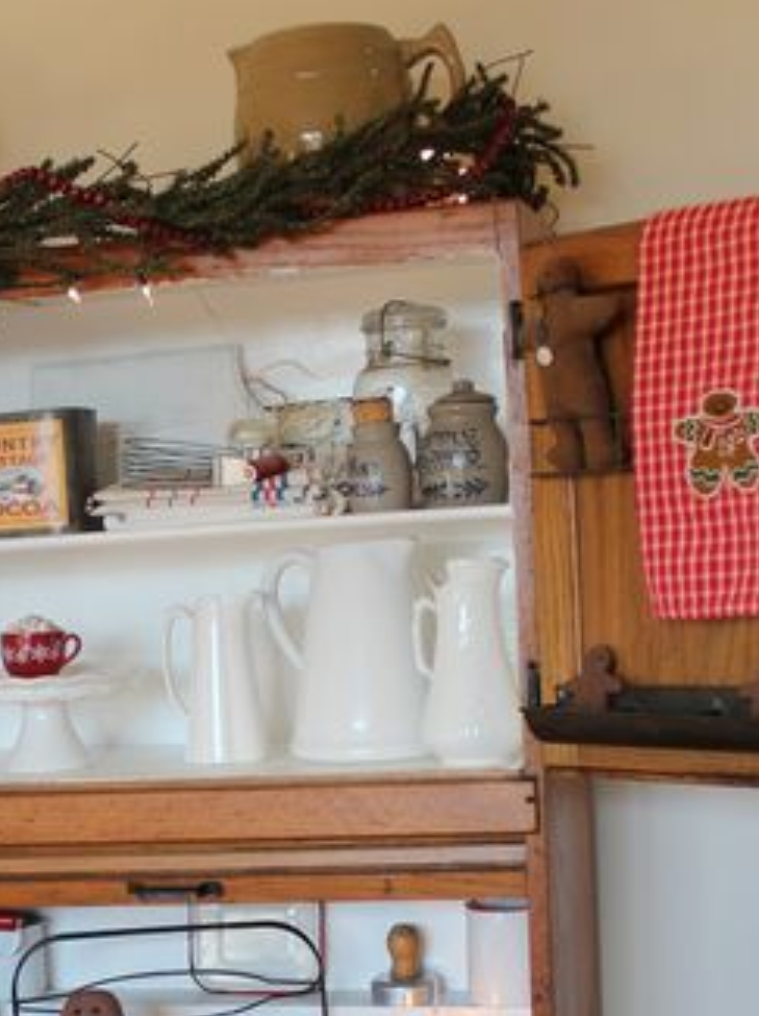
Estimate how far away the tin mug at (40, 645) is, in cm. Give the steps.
Opposite edges: (0, 649), (82, 649)
Actual size ≈ 8.1 cm
Size in pixels = 82 - 0 = 82 px
Focal length ≈ 2160 px
Depth = focal length * actual size / size in pixels = 2160 * 8.1 / 82 = 213.4 cm
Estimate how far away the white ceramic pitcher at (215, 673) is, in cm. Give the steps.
Opposite edges: (205, 598), (223, 769)
Actual size ≈ 16.6 cm
Size in pixels = sqrt((223 - 205)^2 + (769 - 598)^2) = 172 px
Depth = focal length * actual size / size in pixels = 2160 * 16.6 / 172 = 208.5 cm
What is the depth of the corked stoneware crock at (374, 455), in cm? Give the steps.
Opposite edges: (374, 396), (378, 513)
Actual size ≈ 10.9 cm
Size in pixels = sqrt((378 - 374)^2 + (513 - 396)^2) = 117 px
Depth = focal length * actual size / size in pixels = 2160 * 10.9 / 117 = 201.2 cm
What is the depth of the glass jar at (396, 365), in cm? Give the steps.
Opposite edges: (427, 303), (411, 451)
Actual size ≈ 14.1 cm
Size in pixels = sqrt((427 - 411)^2 + (451 - 303)^2) = 149 px
Depth = focal length * actual size / size in pixels = 2160 * 14.1 / 149 = 204.4 cm
